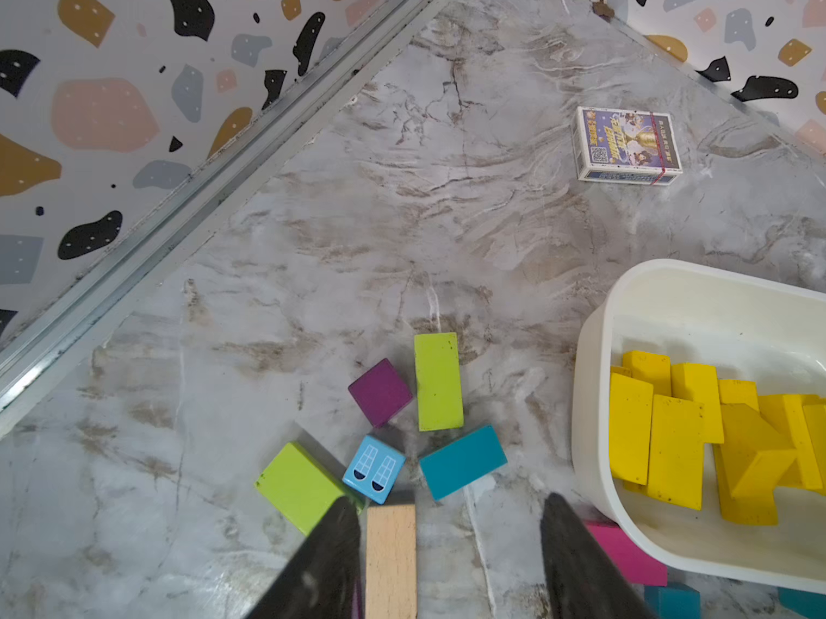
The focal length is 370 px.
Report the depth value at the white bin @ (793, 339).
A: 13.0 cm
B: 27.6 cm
B
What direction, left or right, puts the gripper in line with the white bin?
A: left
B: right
B
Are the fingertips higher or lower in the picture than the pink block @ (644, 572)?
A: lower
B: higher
B
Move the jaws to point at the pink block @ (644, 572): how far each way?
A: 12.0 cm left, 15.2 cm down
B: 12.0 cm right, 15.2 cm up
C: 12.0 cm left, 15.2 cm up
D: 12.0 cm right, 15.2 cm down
D
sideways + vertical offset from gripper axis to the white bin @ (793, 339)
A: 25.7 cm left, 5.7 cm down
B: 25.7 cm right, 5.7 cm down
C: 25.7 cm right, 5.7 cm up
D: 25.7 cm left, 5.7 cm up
B
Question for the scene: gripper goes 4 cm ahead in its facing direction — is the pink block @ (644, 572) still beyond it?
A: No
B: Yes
B
